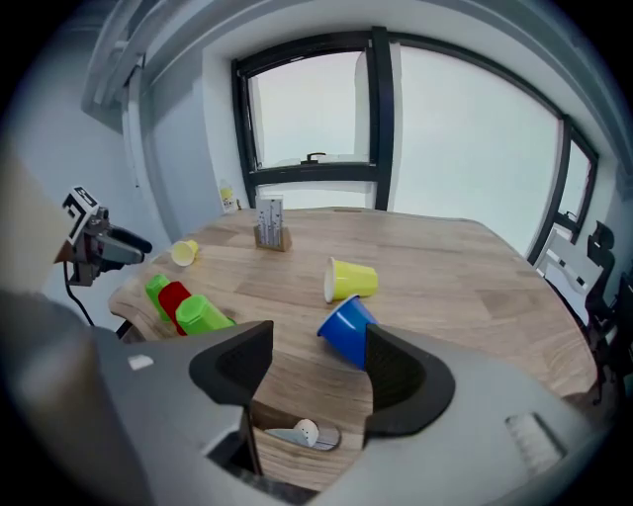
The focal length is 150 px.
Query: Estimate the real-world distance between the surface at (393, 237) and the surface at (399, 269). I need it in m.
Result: 0.147 m
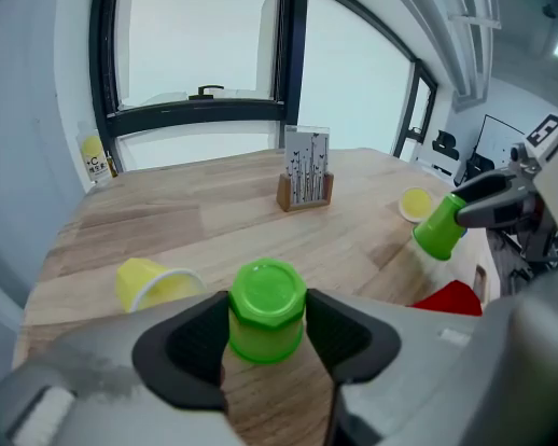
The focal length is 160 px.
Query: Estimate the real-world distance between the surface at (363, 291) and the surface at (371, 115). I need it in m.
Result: 1.587 m
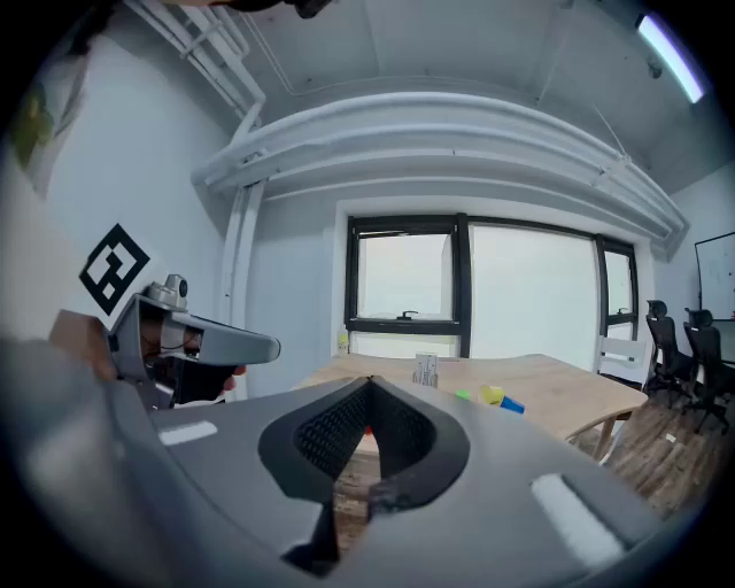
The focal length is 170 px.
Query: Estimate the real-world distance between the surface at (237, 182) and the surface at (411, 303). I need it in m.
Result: 1.680 m
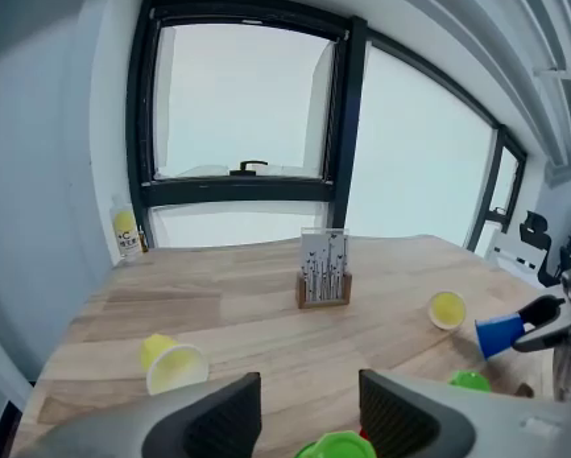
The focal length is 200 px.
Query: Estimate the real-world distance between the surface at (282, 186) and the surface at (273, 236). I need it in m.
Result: 0.258 m
